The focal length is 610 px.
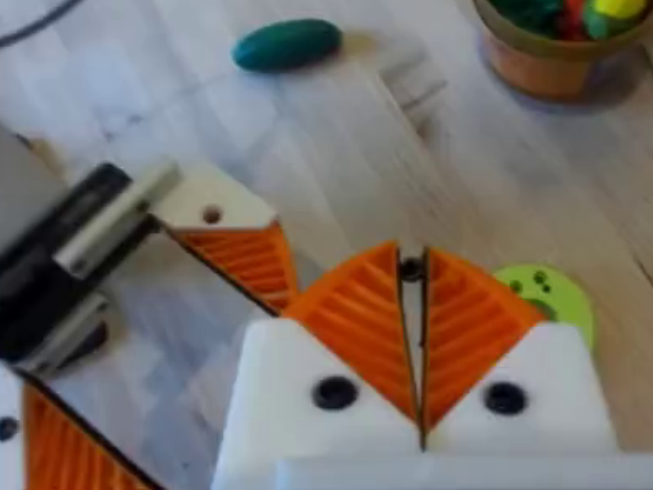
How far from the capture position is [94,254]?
30.5cm

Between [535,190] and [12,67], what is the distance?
0.468 m

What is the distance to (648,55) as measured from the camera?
0.466m

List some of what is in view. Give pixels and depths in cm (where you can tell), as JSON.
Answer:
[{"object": "yellow-green ring", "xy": [547, 300]}, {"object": "bucket", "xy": [570, 15], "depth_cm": 42.2}, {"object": "dark green vegetable", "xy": [287, 45], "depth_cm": 50.5}]

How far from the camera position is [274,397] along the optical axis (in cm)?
13.9

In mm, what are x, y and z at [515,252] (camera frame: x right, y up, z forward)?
(144, -6, 452)

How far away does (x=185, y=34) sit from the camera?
55.5 centimetres

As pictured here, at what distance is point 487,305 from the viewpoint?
162mm

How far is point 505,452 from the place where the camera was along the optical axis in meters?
0.120

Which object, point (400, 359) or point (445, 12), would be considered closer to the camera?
point (400, 359)

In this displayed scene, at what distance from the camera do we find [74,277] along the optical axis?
309 millimetres

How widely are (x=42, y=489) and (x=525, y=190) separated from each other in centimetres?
36.1

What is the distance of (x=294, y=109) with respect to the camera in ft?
1.697

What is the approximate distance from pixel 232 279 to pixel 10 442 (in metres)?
0.115

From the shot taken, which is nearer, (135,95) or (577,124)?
(577,124)

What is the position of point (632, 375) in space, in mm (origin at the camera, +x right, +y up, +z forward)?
(218, -94, 414)

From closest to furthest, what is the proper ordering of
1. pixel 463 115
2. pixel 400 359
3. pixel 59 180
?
pixel 400 359
pixel 59 180
pixel 463 115

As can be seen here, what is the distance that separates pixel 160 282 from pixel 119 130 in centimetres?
14.0
